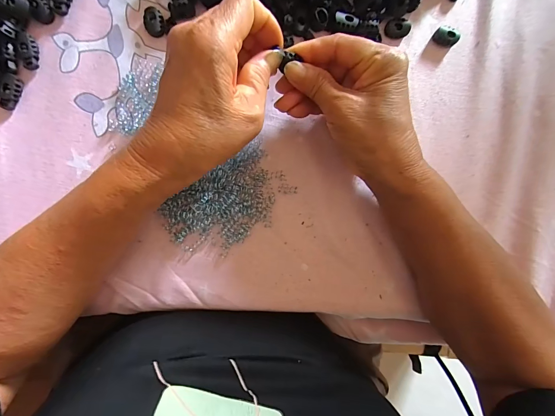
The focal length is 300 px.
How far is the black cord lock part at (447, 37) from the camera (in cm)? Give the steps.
Endpoints: (431, 36), (460, 36)
True span ≈ 2.7 cm
Apparent span = 460 − 431 = 29 px
Distance = focal length × true span / apparent span = 300 × 2.7 / 29 = 27.9 cm
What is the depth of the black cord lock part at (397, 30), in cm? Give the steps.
Endpoints: (384, 28), (411, 28)
True span ≈ 2.5 cm
Apparent span = 411 − 384 = 27 px
Distance = focal length × true span / apparent span = 300 × 2.5 / 27 = 27.8 cm
